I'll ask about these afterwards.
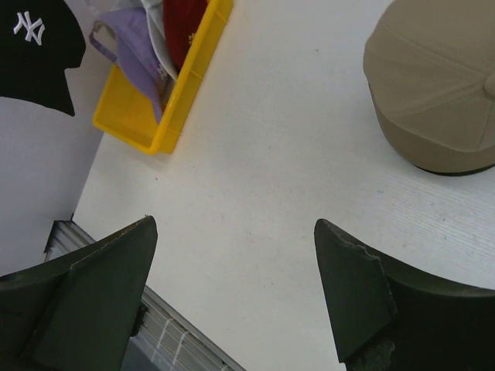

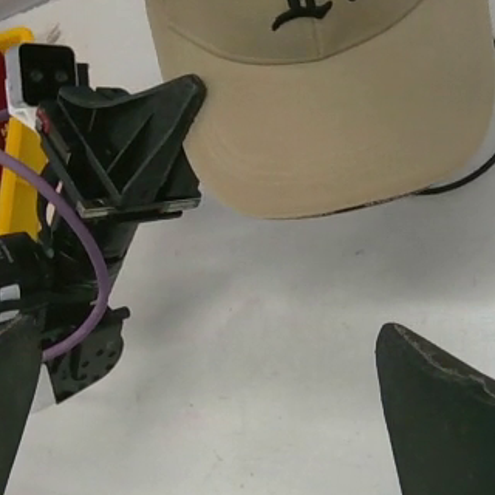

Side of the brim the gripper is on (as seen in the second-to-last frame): right
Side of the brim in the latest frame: right.
